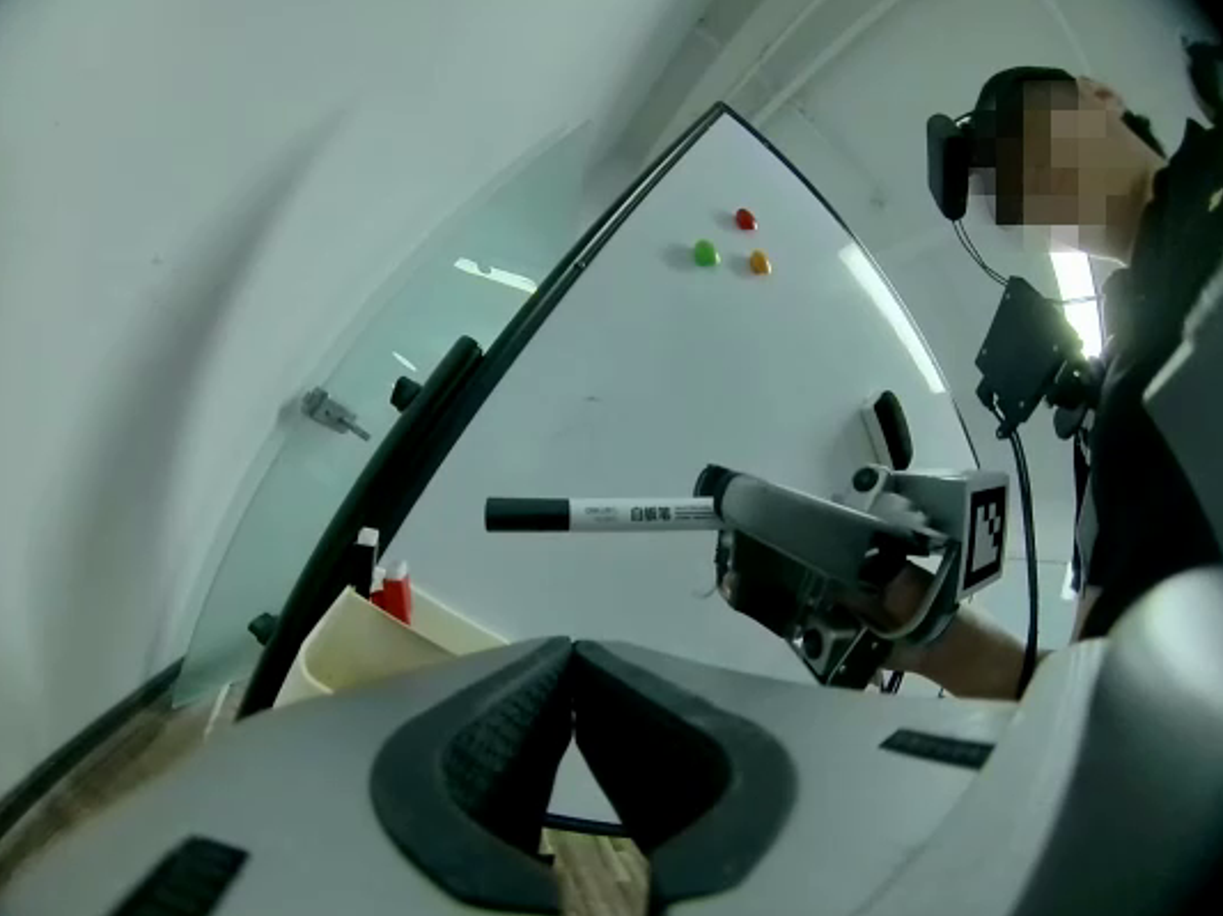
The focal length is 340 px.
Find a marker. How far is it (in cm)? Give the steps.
Location: (508, 515)
Endpoints: (485, 516), (714, 513)
Size in the image = √((714 - 485)² + (516 - 513)²) = 229 px
Actual size ≈ 9.8 cm
Depth = focal length × actual size / size in the image = 340 × 9.8 / 229 = 14.6 cm
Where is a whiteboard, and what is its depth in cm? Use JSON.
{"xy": [664, 368], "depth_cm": 28.3}
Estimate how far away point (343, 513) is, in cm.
19.9
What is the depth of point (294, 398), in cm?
68.2
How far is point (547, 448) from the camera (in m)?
0.25
